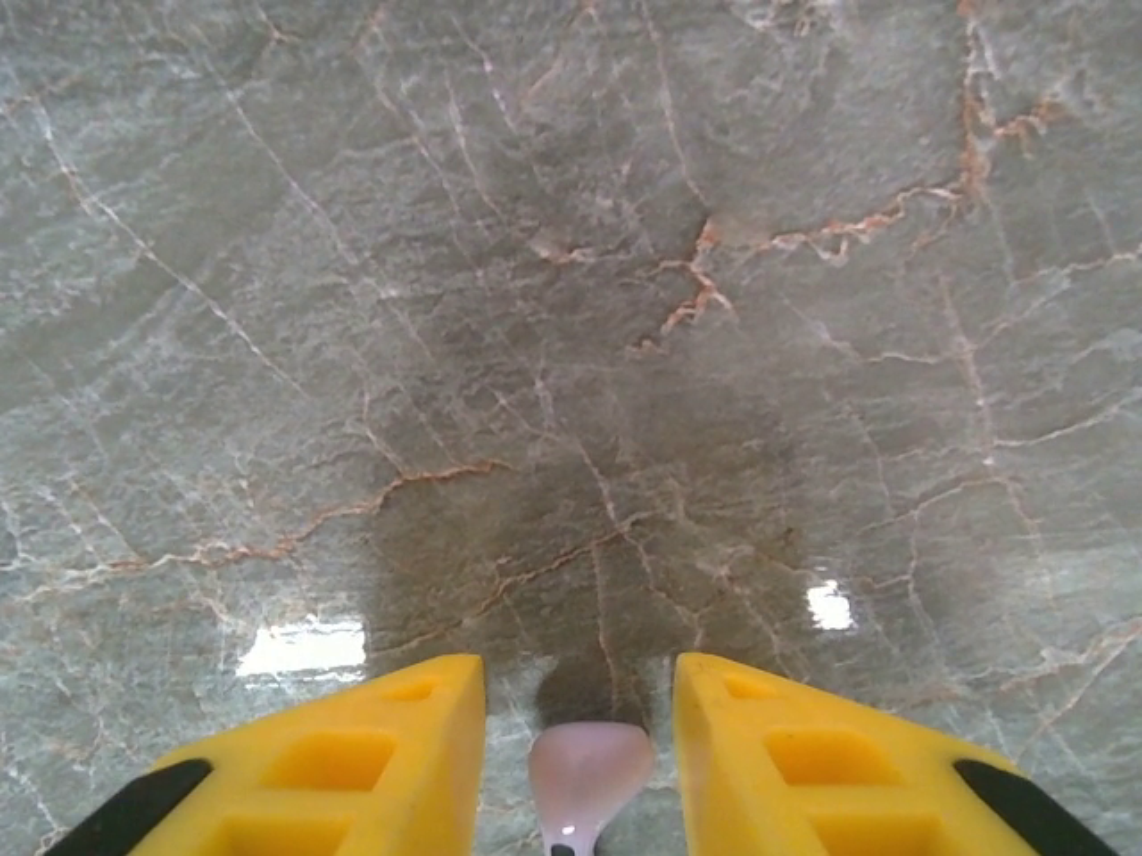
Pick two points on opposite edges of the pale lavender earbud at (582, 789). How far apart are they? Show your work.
True span ≈ 1.5 cm
Edges: (532, 789), (643, 789)
Span in the image = 643 - 532 = 111 px
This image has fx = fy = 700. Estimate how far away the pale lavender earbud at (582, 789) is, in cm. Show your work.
Distance from the camera = focal length * true span / span in the image = 700 * 1.5 / 111 = 9.5 cm
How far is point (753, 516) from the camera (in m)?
0.09
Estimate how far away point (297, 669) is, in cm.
9.4
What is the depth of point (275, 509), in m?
0.09
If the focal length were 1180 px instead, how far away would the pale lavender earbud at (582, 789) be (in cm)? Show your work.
Distance from the camera = focal length * true span / span in the image = 1180 * 1.5 / 111 = 15.9 cm
